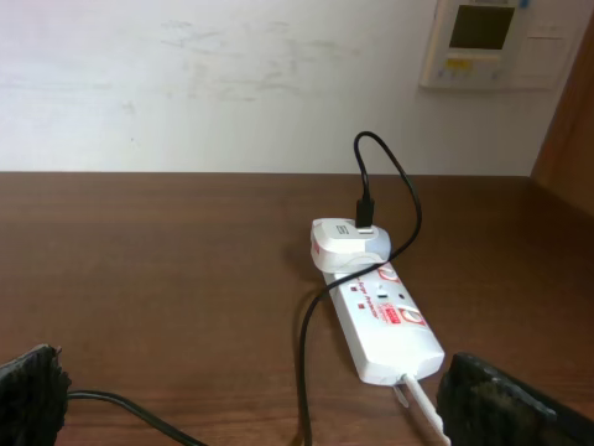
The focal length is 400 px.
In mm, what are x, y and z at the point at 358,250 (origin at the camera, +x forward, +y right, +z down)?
(369, 54, 25)

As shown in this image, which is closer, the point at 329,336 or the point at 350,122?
the point at 329,336

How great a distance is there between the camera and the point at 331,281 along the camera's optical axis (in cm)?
38.6

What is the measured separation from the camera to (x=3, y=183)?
20.30 inches

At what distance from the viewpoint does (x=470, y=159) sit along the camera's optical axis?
691 millimetres

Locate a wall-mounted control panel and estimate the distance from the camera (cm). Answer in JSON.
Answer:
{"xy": [495, 43], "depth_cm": 58.6}

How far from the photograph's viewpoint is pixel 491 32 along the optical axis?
57.7 centimetres

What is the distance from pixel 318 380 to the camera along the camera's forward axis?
30.3cm

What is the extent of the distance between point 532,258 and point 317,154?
1.038ft

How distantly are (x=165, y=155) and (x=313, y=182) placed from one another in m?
0.228

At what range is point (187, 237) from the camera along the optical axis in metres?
0.451

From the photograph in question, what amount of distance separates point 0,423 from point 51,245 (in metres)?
0.401

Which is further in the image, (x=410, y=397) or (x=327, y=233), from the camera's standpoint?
(x=327, y=233)

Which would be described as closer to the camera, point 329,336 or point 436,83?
point 329,336

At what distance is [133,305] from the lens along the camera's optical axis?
345 mm

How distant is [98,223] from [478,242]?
1.509 feet

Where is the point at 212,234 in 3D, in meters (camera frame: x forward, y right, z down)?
(0.462, -0.100, 0.014)

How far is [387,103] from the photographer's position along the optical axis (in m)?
0.613
